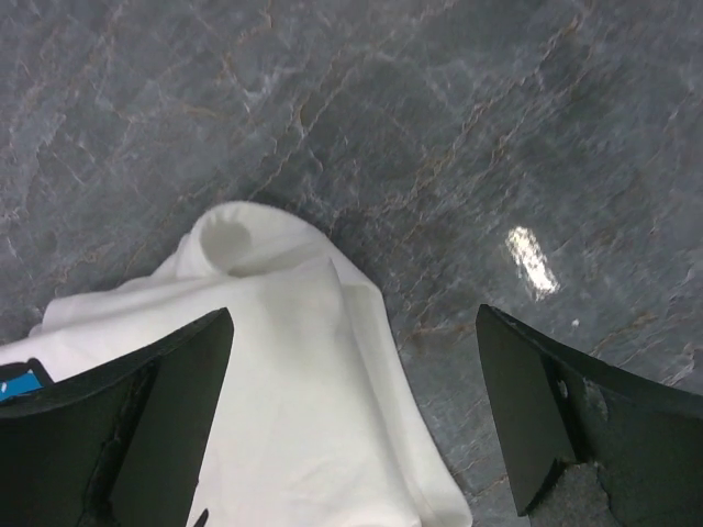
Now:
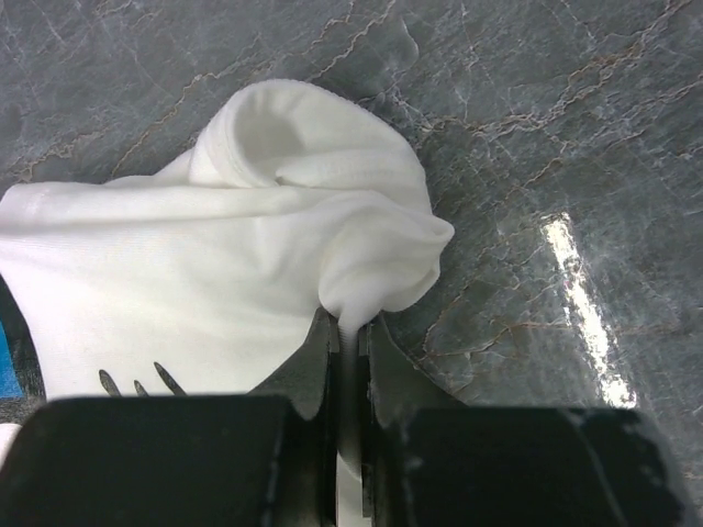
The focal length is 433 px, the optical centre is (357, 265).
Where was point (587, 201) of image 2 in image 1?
[441, 247]
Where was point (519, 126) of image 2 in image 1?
[392, 206]
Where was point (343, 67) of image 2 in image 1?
[276, 181]
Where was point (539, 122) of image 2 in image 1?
[404, 202]
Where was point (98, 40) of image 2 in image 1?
[108, 180]
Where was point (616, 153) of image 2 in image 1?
[453, 215]
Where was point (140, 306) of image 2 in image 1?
hidden
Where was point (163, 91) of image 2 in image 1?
[157, 209]
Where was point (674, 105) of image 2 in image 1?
[480, 184]
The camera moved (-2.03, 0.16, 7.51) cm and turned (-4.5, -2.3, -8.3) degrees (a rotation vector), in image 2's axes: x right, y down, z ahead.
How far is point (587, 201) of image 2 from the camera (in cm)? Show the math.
In image 1: (441, 247)
Lens distortion: small
Corrected for the turn = (441, 247) rotated by (4.5, 2.3, 8.3) degrees = (464, 226)
Disparity in x = 464 - 587 = -123 px
Pixels from centre = 464 - 357 = 107 px
Depth = (focal length · move right - pixels from centre · move ahead) / disparity = (433 · (-2.03) - 107 · 7.51) / (-123) = (-878.99 - 803.57) / (-123) = -1682.56 / (-123) = 13.7 cm
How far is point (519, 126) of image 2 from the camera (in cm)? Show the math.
In image 1: (392, 206)
Lens distortion: small
Corrected for the turn = (392, 206) rotated by (4.5, 2.3, 8.3) degrees = (421, 178)
Disparity in x = 421 - 519 = -98 px
Pixels from centre = 421 - 357 = 64 px
Depth = (focal length · move right - pixels from centre · move ahead) / disparity = (433 · (-2.03) - 64 · 7.51) / (-98) = (-878.99 - 480.64) / (-98) = -1359.63 / (-98) = 13.9 cm
